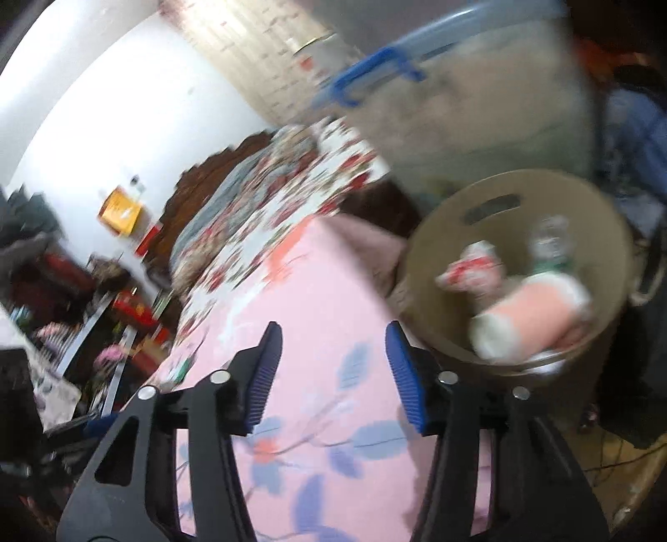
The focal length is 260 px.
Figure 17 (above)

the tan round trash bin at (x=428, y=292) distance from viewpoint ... 24.2 cm
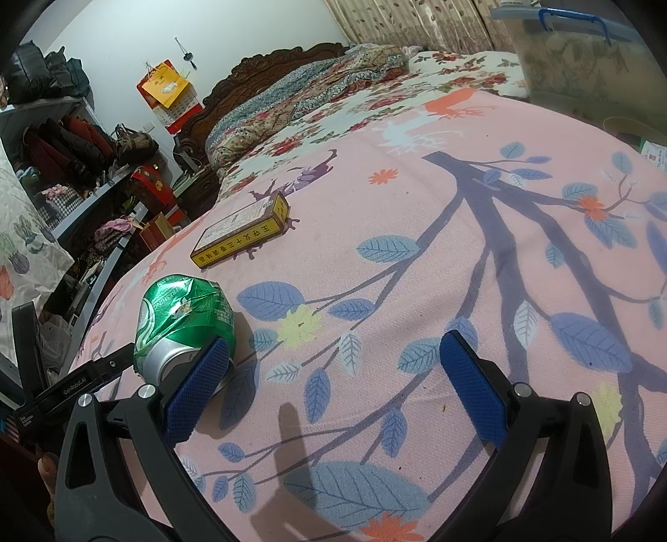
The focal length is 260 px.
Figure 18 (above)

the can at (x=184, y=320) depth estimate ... 13.9 cm
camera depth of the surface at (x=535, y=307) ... 10.1 cm
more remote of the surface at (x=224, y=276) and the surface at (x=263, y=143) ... The surface at (x=263, y=143)
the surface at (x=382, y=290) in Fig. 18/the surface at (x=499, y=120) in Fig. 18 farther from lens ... The surface at (x=499, y=120) in Fig. 18
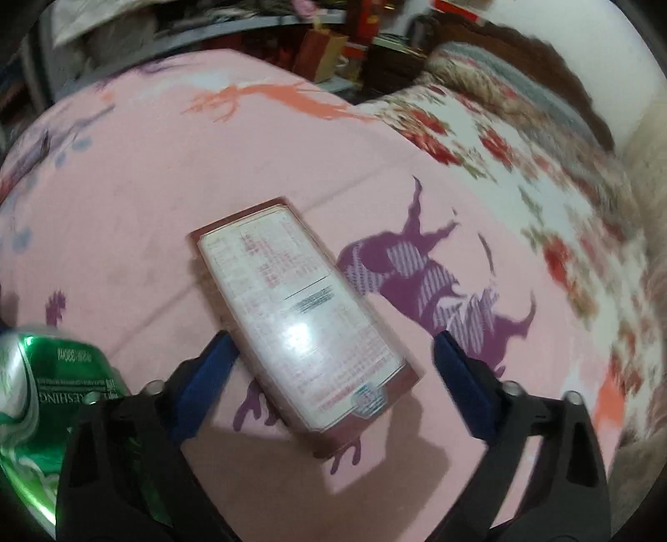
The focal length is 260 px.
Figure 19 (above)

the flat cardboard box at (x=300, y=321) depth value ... 10.6 cm
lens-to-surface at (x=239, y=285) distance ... 10.8 cm
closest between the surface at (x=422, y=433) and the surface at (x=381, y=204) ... The surface at (x=422, y=433)
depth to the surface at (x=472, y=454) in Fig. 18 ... 7.4 cm
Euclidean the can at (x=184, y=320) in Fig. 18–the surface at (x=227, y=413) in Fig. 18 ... 6.6 cm
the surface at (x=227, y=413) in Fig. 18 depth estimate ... 13.8 cm
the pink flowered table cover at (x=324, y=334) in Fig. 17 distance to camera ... 23.7 cm
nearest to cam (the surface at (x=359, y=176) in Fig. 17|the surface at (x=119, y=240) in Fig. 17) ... The surface at (x=359, y=176) in Fig. 17
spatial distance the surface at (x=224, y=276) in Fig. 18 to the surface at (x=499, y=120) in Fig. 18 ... 39.0 cm
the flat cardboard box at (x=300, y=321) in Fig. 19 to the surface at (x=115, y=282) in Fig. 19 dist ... 11.8 cm
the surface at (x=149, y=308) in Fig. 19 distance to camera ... 11.3 cm
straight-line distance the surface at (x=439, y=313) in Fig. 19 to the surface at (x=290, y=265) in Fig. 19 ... 10.2 cm
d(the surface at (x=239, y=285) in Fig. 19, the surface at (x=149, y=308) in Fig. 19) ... 6.1 cm
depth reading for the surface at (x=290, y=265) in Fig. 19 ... 11.8 cm
